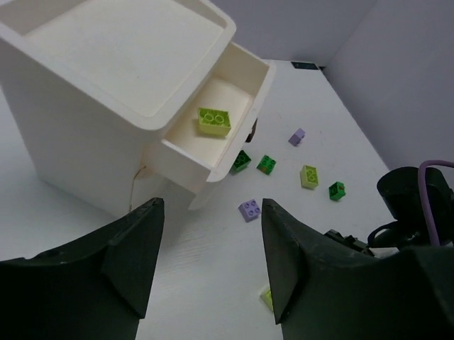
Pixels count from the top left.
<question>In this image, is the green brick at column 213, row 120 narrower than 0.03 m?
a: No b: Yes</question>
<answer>a</answer>
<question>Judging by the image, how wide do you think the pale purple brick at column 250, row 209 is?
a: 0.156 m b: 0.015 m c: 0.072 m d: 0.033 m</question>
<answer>d</answer>
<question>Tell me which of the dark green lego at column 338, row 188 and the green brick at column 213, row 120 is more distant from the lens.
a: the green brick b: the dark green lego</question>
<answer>b</answer>
